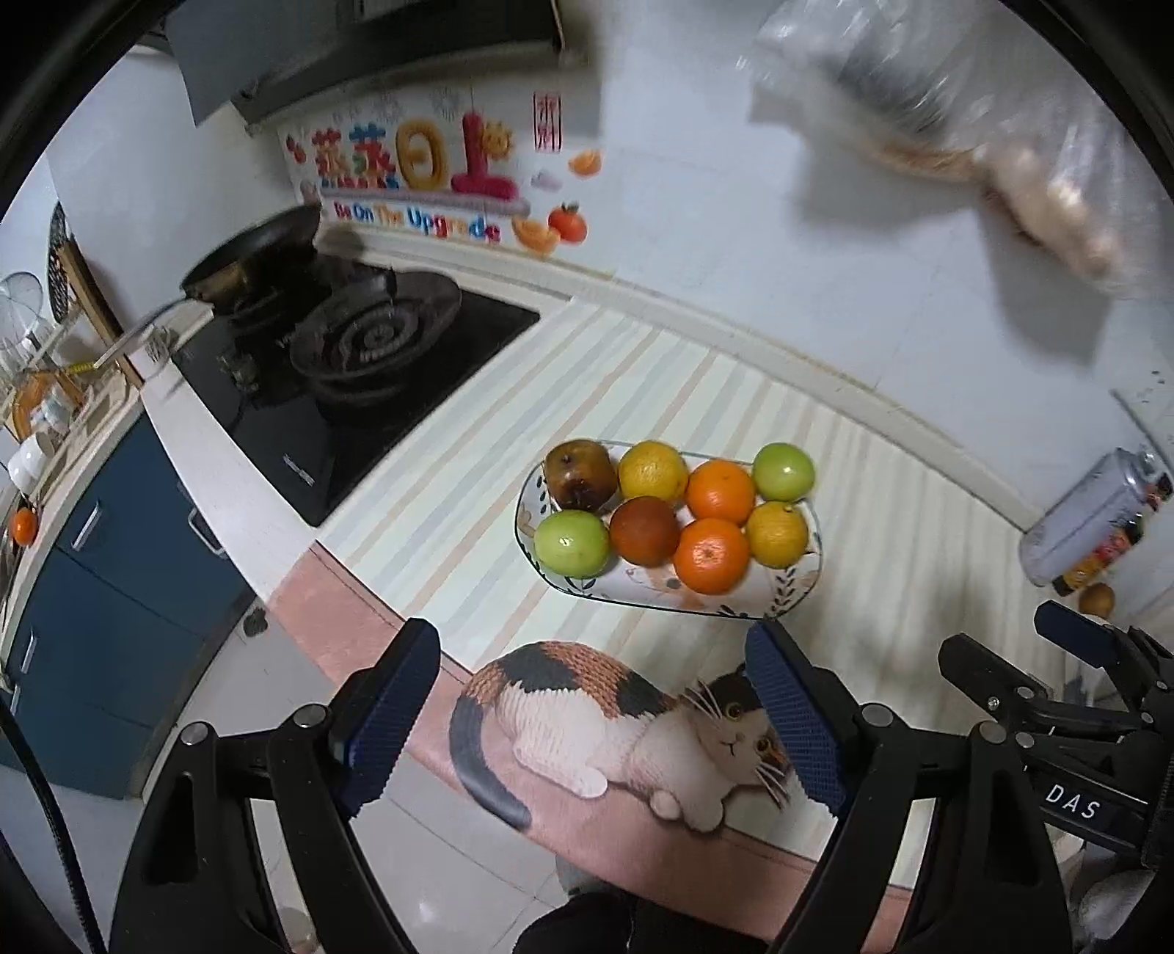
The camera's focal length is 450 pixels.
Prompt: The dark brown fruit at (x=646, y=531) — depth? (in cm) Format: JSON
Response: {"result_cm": 33.9}

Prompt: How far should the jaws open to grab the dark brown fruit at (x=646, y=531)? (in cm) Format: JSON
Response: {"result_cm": 5.4}

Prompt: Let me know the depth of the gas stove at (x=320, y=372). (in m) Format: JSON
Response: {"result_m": 0.471}

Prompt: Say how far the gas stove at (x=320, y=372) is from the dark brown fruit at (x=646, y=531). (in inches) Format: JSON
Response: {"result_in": 17.3}

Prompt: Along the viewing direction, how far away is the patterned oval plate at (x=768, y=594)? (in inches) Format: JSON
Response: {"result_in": 14.4}

